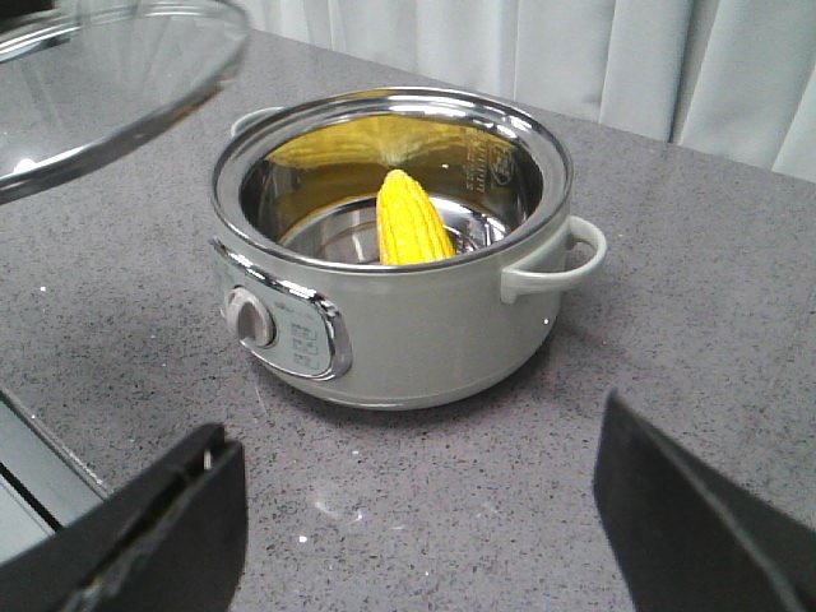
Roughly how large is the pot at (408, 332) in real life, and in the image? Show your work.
Physical span ≈ 22.7 cm
Edge pixels: (219, 278), (583, 218)
Span in pixels = √((583 - 219)² + (278 - 218)²) = 369 px
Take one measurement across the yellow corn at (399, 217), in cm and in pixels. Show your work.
Physical span ≈ 4.6 cm
Edge pixels: (377, 220), (439, 213)
Span in pixels = √((439 - 377)² + (220 - 213)²) = 62 px
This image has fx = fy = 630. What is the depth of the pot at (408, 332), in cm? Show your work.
Depth = focal length × physical span / span in pixels = 630 × 22.7 / 369 = 38.8 cm
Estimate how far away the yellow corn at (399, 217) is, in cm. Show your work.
Depth = focal length × physical span / span in pixels = 630 × 4.6 / 62 = 46.7 cm
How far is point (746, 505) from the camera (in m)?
0.081
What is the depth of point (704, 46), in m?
0.635
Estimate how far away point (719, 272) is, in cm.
53.3
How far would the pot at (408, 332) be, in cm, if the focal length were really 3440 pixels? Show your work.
Depth = focal length × physical span / span in pixels = 3440 × 22.7 / 369 = 211.6 cm
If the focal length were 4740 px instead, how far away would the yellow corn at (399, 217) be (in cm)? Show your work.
Depth = focal length × physical span / span in pixels = 4740 × 4.6 / 62 = 351.7 cm
